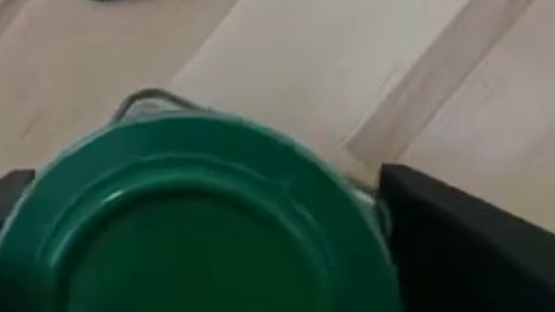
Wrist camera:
1. Can you tell how far the green lid at (191, 295) is from the camera?
A: 7.4 centimetres B: 5.2 centimetres
A
2. From this vantage point, how far off is the spot at (339, 198)?
A: 16.5 centimetres B: 3.7 centimetres C: 7.8 centimetres D: 1.8 centimetres
C
3. Length of the straight line joining the spot at (452, 79) and the green lid at (191, 295)?
A: 3.7 centimetres B: 12.4 centimetres C: 6.7 centimetres
B
4. Looking at this photo, is the spot at (330, 102) farther from the camera than the spot at (200, 167)?
A: Yes B: No
A
5. Depth check: which is nearer the camera, the spot at (241, 180) or the spot at (545, 22)?
A: the spot at (545, 22) B: the spot at (241, 180)
B
6. Measure how far the spot at (532, 37) and the spot at (339, 198) are from each other.
A: 12.2 centimetres B: 7.1 centimetres
A
7. Determine the distance from the spot at (200, 167) to the spot at (241, 180). Use centimeters.
0.5 centimetres
